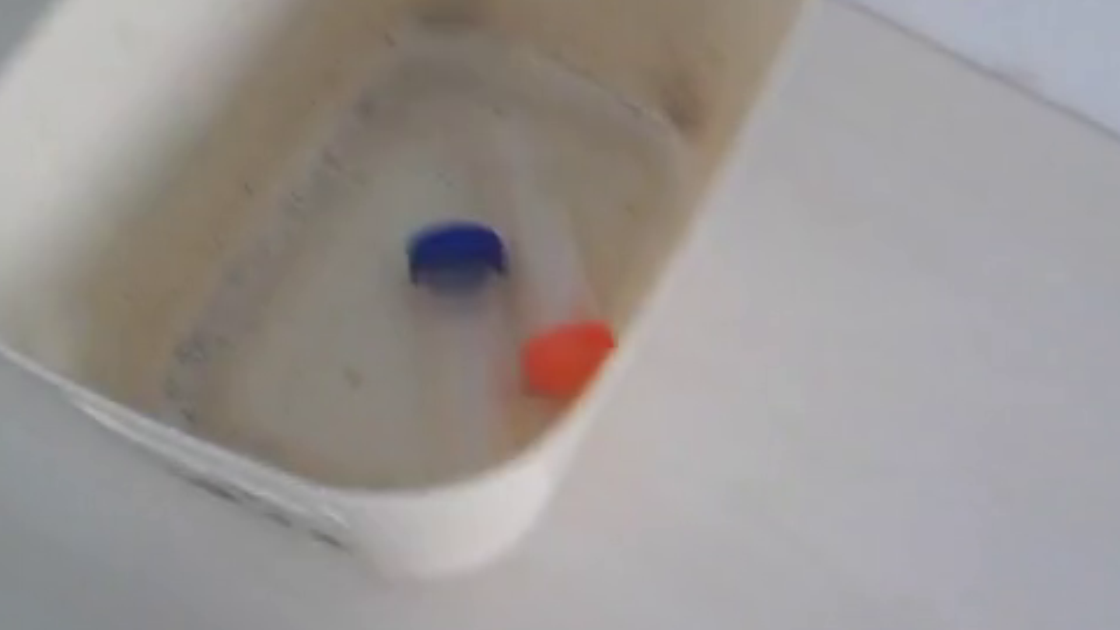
Distance from the blue cap at pixel (458, 250) to the orange-red cap at pixel (563, 353) (mm)? Number only.
=> 64
For a two-finger grasp, how wide is the blue cap at pixel (458, 250) (mm)? Number only.
=> 26
What's the physical length of the blue cap at pixel (458, 250) (mm)? Number only.
=> 38
Depth to the blue cap at pixel (458, 250), please. Give it in mm. Number only.
=> 432
